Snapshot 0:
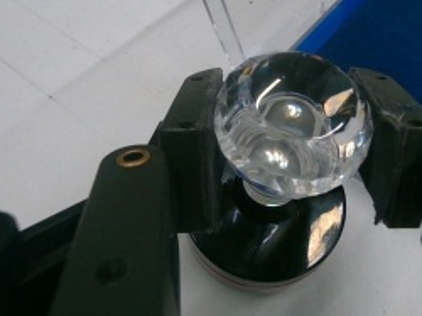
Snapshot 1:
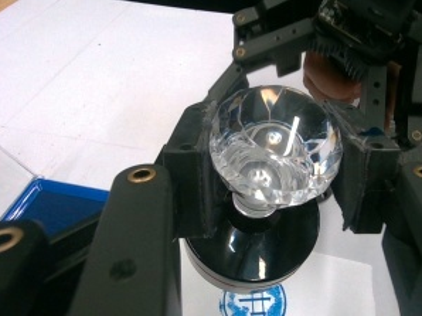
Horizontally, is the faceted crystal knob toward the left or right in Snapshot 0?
Right.
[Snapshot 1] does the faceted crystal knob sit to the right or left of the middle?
Right.
